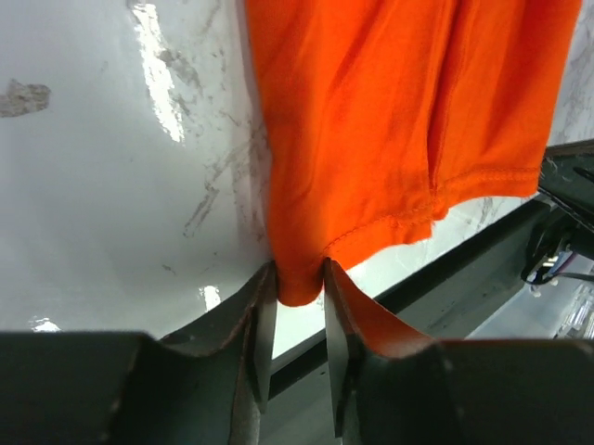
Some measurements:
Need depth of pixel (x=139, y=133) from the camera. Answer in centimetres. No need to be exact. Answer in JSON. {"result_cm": 10}
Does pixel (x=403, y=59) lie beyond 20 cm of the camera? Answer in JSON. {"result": false}
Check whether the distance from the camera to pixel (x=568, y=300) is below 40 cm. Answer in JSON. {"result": false}
